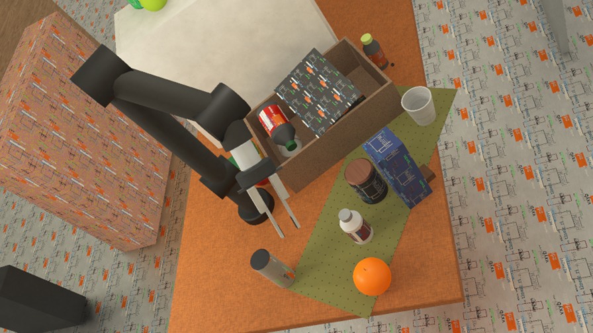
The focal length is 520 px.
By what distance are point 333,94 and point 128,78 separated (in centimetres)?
57.1

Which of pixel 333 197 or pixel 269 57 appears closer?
pixel 333 197

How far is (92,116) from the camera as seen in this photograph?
2.722m

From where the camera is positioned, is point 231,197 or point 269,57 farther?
point 269,57

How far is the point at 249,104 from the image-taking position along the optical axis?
5.265 ft

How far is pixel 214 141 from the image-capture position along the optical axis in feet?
5.498

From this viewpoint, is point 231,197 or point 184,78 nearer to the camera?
point 231,197

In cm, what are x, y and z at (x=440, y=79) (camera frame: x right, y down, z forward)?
(69.4, -41.9, 253.0)

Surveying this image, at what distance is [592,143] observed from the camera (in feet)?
6.601

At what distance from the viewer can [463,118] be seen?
92.59 inches

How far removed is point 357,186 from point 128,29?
753 millimetres

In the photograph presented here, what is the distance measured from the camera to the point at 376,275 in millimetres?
1127

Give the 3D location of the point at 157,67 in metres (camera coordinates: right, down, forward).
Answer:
(-0.379, -0.269, 1.427)

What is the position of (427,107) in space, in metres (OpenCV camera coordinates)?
(0.321, -0.146, 1.291)

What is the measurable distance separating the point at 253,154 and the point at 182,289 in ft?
2.087

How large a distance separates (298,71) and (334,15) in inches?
18.09

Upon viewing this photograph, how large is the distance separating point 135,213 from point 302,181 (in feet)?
5.449

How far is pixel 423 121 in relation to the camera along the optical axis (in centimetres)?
133.8

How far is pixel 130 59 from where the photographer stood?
54.59 inches

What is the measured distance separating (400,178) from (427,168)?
13.7 cm

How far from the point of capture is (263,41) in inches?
57.35
